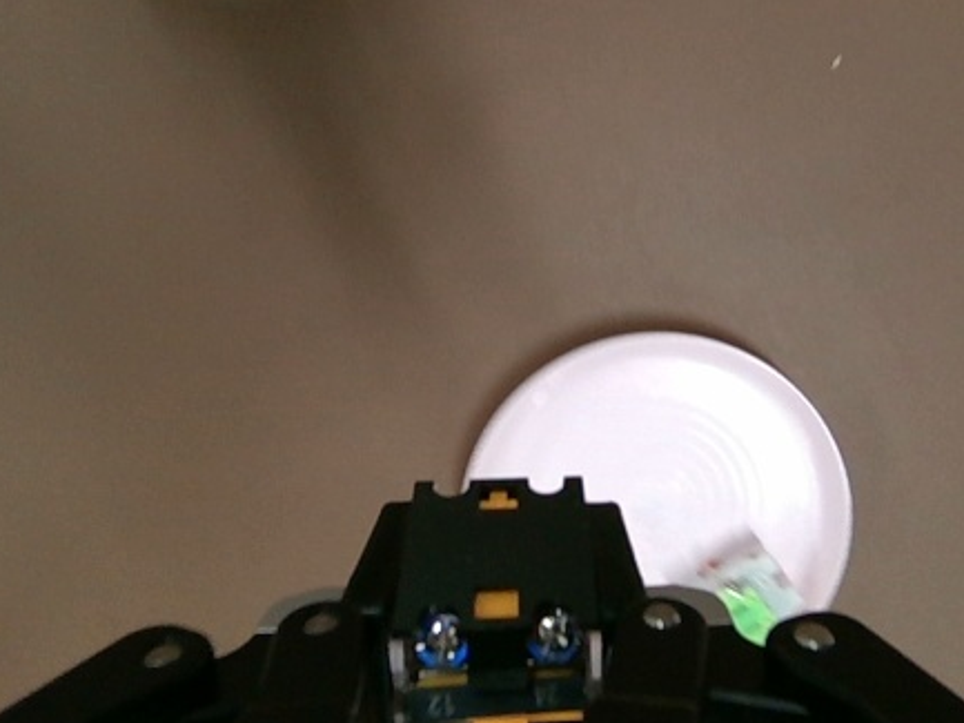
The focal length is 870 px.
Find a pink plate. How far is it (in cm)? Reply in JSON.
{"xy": [677, 446], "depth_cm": 40.5}
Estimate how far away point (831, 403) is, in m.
0.413
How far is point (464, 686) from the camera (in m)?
0.116
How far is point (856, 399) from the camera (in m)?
0.413
